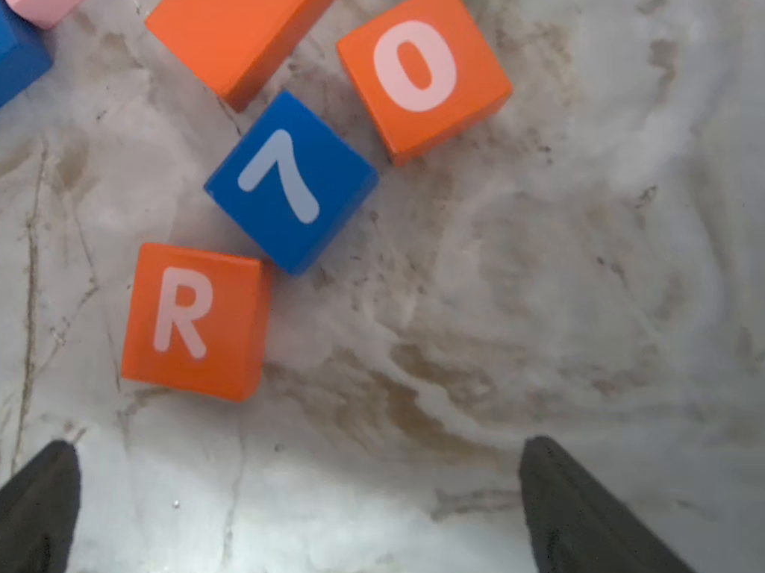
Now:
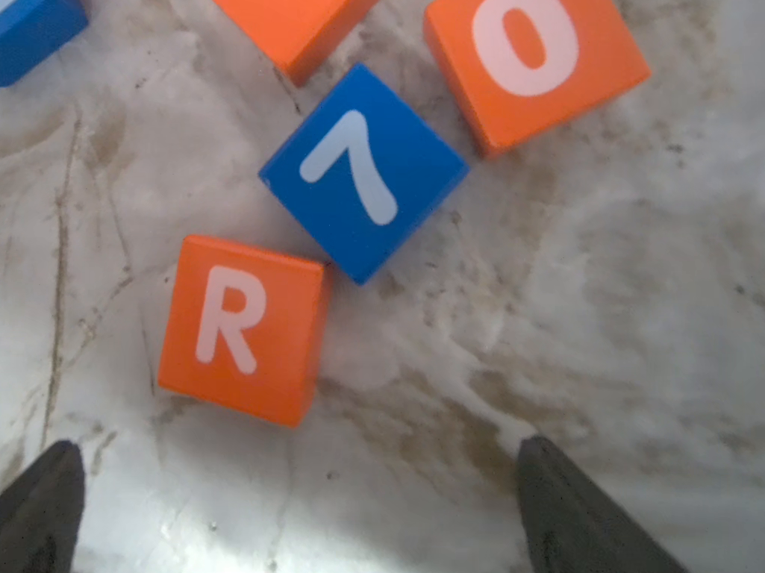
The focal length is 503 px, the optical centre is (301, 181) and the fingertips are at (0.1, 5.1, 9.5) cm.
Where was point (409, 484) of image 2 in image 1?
[344, 449]
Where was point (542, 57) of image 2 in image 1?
[429, 80]
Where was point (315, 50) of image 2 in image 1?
[250, 80]
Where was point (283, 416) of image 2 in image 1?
[231, 393]
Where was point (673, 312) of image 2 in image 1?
[550, 282]
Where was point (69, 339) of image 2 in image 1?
[41, 347]
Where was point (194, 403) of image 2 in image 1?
[154, 393]
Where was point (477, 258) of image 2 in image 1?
[392, 249]
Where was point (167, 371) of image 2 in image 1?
[128, 363]
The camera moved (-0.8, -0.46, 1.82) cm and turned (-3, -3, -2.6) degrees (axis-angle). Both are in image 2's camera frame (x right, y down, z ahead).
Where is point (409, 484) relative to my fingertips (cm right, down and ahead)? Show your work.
Match in image 1: (344, 449)
Lens distortion: small
Without the rotation = (344, 449) rotated by (3, 3, 2.6) degrees = (358, 420)
Parallax in y = 420 - 484 = -64 px
Pixels from centre = 420 - 181 = 239 px
Depth = (focal length * move down - pixels from centre * move ahead) / parallax = (503 * (-0.46) - 239 * 1.82) / (-64) = (-231.38 - 434.98) / (-64) = -666.36 / (-64) = 10.4 cm
Right of the camera ≈ 2.2 cm
Down from the camera ≈ 5.9 cm
From the fingertips = (right, down, depth) - fingertips = (2.2, 5.9, 10.4) - (0.1, 5.1, 9.5) = (2.1, 0.8, 0.9) cm
Is that point where the fingertips would close? maybe
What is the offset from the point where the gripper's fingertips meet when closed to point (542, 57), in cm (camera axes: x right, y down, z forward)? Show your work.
Match in image 1: (429, 80)
Lens distortion: small
Without the rotation = (429, 80) rotated by (3, 3, 2.6) degrees = (464, 57)
Parallax in x = 464 - 542 = -78 px
Pixels from centre = 464 - 301 = 163 px
Depth = (focal length * move right - pixels from centre * move ahead) / parallax = (503 * (-0.8) - 163 * 1.82) / (-78) = (-402.4 - 296.66) / (-78) = -699.06 / (-78) = 9.0 cm
Right of the camera = (x - centre x) * depth / focal length = (542 - 301) * 9.0 / 503 = 4.3 cm
Down from the camera = (y - centre y) * depth / focal length = (57 - 181) * 9.0 / 503 = -2.2 cm
From the fingertips = (right, down, depth) - fingertips = (4.3, -2.2, 9.0) - (0.1, 5.1, 9.5) = (4.2, -7.3, -0.5) cm
Is that point where the fingertips would close? no
